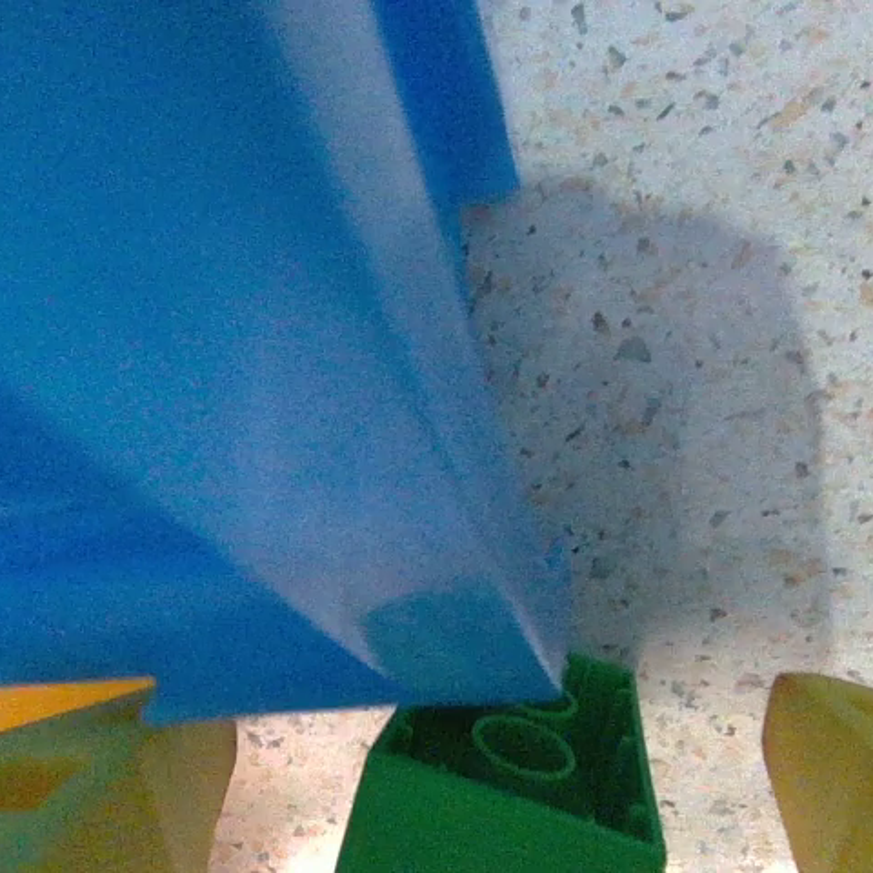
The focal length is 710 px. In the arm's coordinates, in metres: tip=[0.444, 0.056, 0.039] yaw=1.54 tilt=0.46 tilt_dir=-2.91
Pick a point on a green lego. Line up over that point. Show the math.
Green lego: at (511, 801)
Where the gripper would land: (497, 708)
Gap right in the picture ≈ 0.004 m
Gap up in the picture ≈ -0.002 m
Picture right, in the arm's axes = (cos(yaw), sin(yaw)) = (cos(1.54), sin(1.54)) = (0.031, 1.000)
Picture up, in the arm's axes = (-sin(yaw), cos(yaw)) = (-1.000, 0.031)
Move = gap right * picture right + gap up * picture up = 0.004 * (0.031, 1.000) + (-0.002) * (-1.000, 0.031) = (0.002, 0.004) m
Goal = tip + move = (0.444, 0.056) + (0.002, 0.004) = (0.446, 0.060) m
Distance to move = sqrt(0.002^2 + 0.004^2) = 0.004 m
Lined up to begin with (within 0.02 m)? 0.004 < 0.02, so yes
